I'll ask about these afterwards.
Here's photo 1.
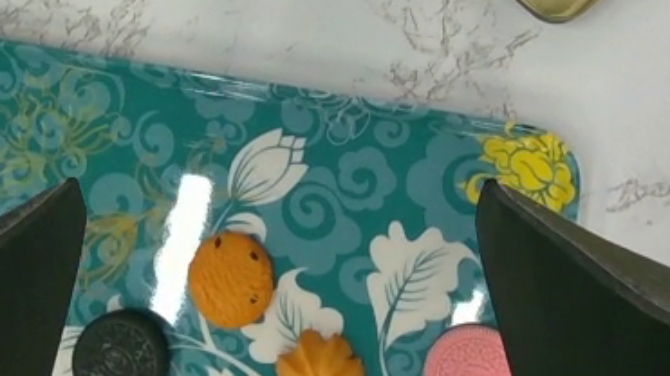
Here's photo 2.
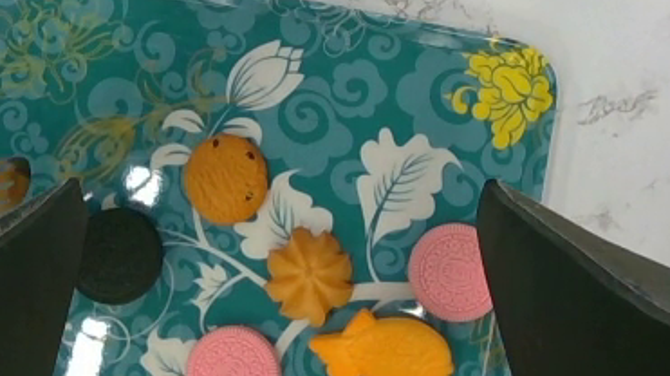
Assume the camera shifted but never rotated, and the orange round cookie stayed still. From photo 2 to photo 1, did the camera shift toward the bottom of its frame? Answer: No.
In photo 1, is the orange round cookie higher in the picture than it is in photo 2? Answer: No.
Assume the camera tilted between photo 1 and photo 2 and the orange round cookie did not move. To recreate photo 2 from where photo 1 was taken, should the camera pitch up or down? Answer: Down.
